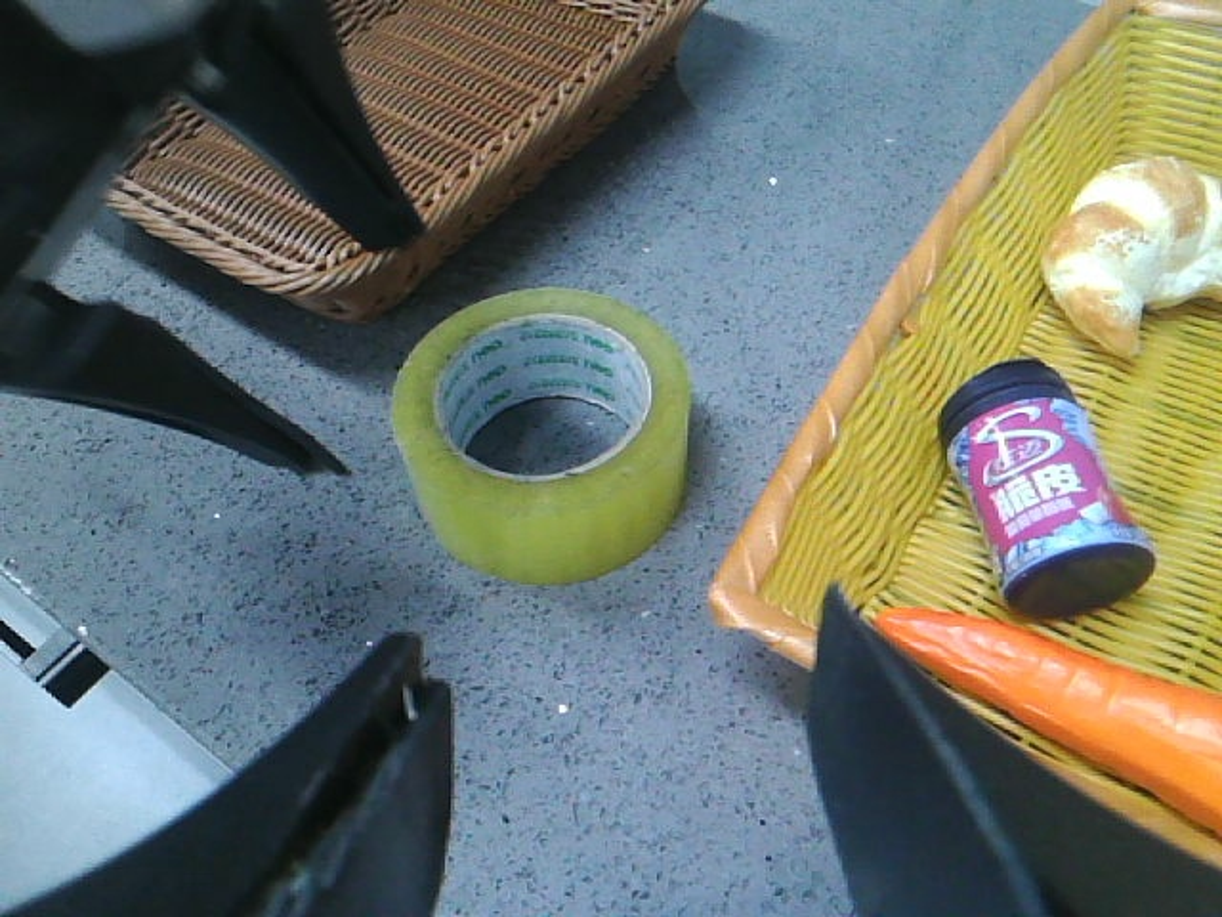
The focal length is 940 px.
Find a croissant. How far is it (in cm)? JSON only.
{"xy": [1135, 247], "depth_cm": 37.7}
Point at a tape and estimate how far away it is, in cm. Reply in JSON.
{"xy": [524, 344], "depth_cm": 38.2}
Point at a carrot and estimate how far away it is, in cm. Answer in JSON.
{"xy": [1152, 730], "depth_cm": 27.0}
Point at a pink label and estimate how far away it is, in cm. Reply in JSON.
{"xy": [1037, 478], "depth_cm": 30.8}
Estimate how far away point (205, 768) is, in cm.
31.4
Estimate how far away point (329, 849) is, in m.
0.076
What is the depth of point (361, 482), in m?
0.384
